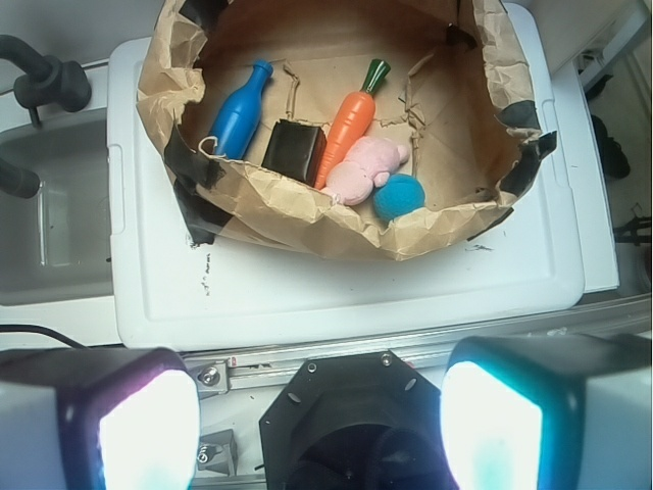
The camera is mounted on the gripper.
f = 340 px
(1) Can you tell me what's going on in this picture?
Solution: An open brown paper bag holding a blue bottle, a toy carrot, a black box, a pink plush toy and a blue ball sits on a white plastic surface beside a sink.
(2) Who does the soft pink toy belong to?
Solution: Can't tell from the photo
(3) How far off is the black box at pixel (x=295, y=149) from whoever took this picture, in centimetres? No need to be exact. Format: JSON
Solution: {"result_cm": 27}
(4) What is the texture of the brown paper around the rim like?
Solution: Crumpled and creased
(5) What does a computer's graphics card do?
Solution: It processes and renders the images that are shown on the screen.
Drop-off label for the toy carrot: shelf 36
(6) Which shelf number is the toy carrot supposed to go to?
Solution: The toy carrot should go to shelf 36.
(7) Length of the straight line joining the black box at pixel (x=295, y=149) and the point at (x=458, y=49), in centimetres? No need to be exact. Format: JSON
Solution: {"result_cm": 17}
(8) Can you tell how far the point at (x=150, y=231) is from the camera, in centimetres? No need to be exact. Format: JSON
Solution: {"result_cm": 29}
